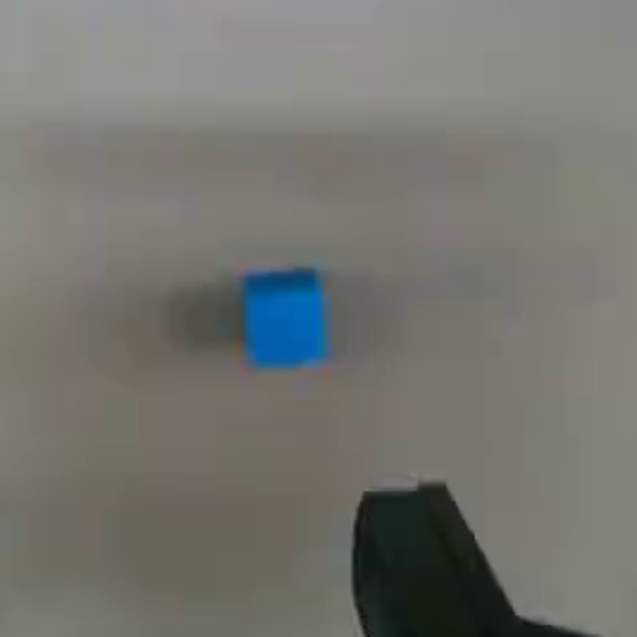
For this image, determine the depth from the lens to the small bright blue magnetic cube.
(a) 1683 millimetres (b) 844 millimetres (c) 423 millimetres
c
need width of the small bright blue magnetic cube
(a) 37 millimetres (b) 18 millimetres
a
